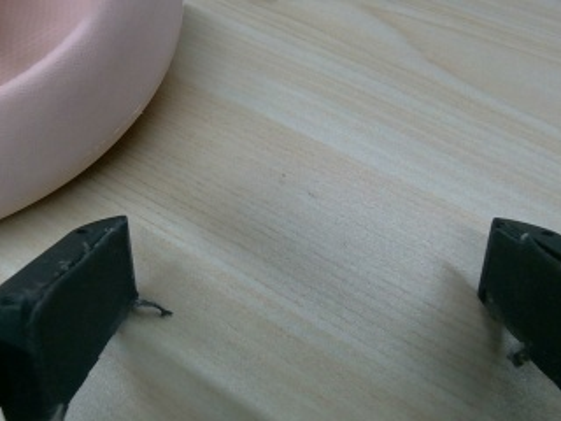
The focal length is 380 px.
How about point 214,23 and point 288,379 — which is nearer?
point 288,379

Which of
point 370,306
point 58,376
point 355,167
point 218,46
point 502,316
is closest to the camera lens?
point 58,376

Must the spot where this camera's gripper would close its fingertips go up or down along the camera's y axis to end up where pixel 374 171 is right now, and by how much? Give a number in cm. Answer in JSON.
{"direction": "up", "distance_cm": 2.2}

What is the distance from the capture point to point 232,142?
131mm

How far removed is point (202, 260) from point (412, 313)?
62 mm

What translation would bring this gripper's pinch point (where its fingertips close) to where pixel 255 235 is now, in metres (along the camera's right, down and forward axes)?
(-0.014, -0.001, 0.003)

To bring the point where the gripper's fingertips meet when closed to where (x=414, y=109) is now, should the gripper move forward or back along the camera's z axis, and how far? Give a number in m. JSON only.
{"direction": "forward", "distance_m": 0.026}

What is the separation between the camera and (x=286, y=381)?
9.8 centimetres

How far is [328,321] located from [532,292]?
0.049 m

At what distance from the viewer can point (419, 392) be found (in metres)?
0.097

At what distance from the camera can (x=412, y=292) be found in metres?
0.109

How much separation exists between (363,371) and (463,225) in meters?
0.054

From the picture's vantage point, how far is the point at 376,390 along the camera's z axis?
9.7 cm

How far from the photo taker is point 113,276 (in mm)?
77

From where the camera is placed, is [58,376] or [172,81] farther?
[172,81]

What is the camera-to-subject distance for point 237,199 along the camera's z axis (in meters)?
0.122

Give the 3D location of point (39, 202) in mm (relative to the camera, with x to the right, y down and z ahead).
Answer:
(-78, -3, 120)

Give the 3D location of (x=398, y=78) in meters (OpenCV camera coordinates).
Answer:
(0.045, -0.050, 0.144)

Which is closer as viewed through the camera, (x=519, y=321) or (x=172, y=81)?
(x=519, y=321)

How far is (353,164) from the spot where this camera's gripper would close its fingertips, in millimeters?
34

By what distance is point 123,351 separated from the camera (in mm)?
100

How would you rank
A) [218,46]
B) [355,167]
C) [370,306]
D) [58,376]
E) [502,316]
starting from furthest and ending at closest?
[218,46] → [355,167] → [370,306] → [502,316] → [58,376]

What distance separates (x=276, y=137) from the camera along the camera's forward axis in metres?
0.133

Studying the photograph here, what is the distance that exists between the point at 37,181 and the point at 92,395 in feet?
0.201

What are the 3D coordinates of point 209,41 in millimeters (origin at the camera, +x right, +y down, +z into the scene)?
(-29, -68, 153)

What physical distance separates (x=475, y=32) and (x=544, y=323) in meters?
0.125

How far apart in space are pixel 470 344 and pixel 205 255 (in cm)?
7.7
